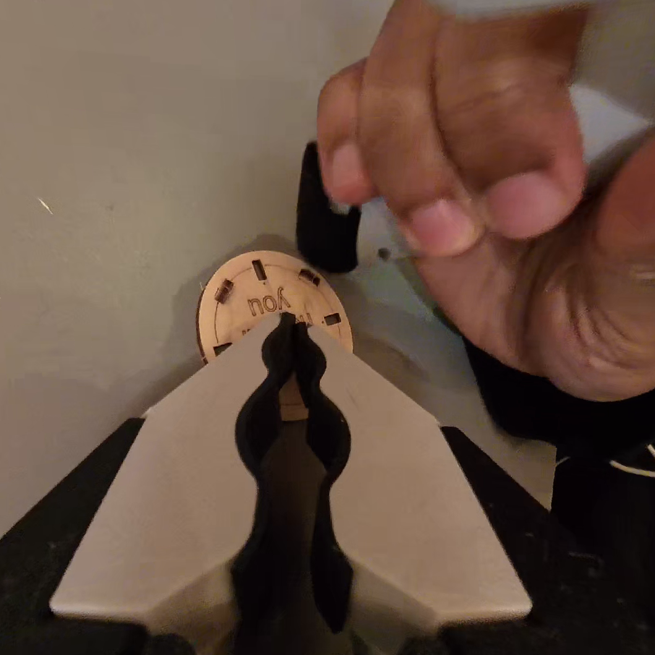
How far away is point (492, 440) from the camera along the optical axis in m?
0.21

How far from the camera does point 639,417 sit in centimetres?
18.4

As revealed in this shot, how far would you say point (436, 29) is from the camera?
9.0 cm

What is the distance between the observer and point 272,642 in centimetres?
12.3

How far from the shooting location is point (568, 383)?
0.14 metres

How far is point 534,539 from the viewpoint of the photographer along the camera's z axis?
0.07 metres

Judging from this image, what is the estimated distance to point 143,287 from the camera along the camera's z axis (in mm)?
133

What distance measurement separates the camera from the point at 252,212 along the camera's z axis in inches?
6.38

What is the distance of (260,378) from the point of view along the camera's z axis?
0.350 ft
